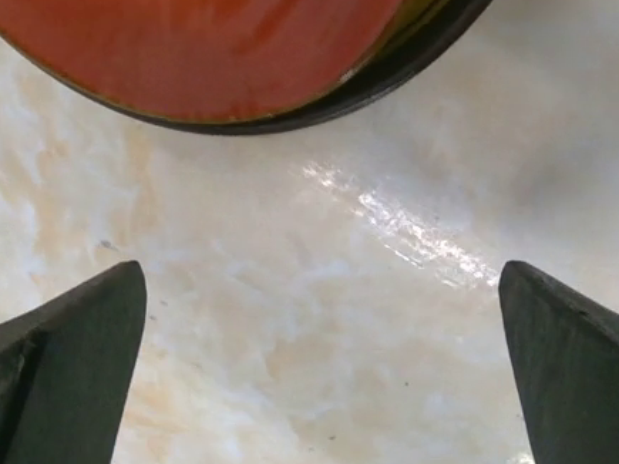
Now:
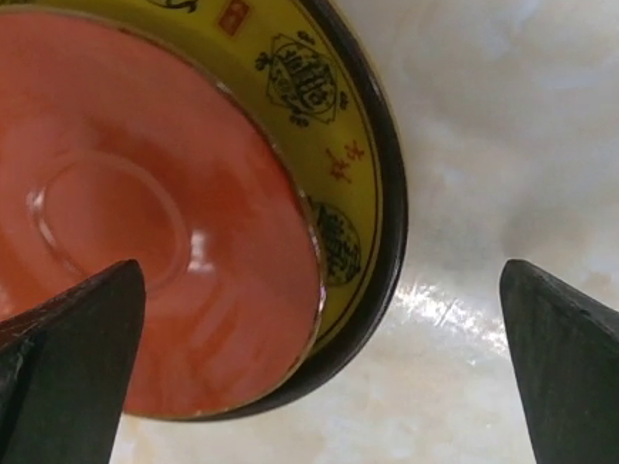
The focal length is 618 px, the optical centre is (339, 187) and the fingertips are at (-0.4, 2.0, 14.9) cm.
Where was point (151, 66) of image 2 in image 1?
out of view
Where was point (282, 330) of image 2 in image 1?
[362, 7]
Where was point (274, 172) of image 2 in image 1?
out of view
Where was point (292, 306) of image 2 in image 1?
out of view
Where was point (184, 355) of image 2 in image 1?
[227, 37]
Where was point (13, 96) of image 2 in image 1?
out of view
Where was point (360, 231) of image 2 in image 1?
out of view
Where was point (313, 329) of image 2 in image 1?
[397, 15]
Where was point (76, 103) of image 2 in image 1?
out of view
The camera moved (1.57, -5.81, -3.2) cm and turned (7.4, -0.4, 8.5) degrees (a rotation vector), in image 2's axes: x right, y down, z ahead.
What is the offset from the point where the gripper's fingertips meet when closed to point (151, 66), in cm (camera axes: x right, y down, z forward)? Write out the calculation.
Match in image 1: out of view, so can't triangulate
Depth ≈ 13.4 cm
Right of the camera = (x − centre x) × depth ÷ focal length = (151 − 339) × 13.4 ÷ 618 = -4.1 cm
Down from the camera = (y − centre y) × depth ÷ focal length = (66 − 187) × 13.4 ÷ 618 = -2.6 cm
Offset = (right, down, depth) − fingertips = (-4.1, -2.6, 13.4) − (-0.4, 2.0, 14.9) = (-3.7, -4.6, -1.5) cm
Between the fingers? no
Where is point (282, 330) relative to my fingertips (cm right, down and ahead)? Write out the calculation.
Match in image 1: (362, 7)
Lens distortion: small
Corrected for the turn = (362, 7) rotated by (-7.4, 0.4, -8.5) degrees = (345, 89)
Parallax in y = 89 − 330 = -241 px
Pixels from centre = 89 − 187 = -98 px
Depth = (focal length × move down − pixels from centre × move ahead) ÷ parallax = (618 × (-5.81) − (-98) × (-3.2)) ÷ (-241) = (-3590.58 − 313.6) ÷ (-241) = -3904.18 ÷ (-241) = 16.2 cm
Right of the camera = (x − centre x) × depth ÷ focal length = (282 − 339) × 16.2 ÷ 618 = -1.5 cm
Down from the camera = (y − centre y) × depth ÷ focal length = (330 − 187) × 16.2 ÷ 618 = 3.7 cm
Offset = (right, down, depth) − fingertips = (-1.5, 3.7, 16.2) − (-0.4, 2.0, 14.9) = (-1.1, 1.7, 1.3) cm
Between the fingers? no
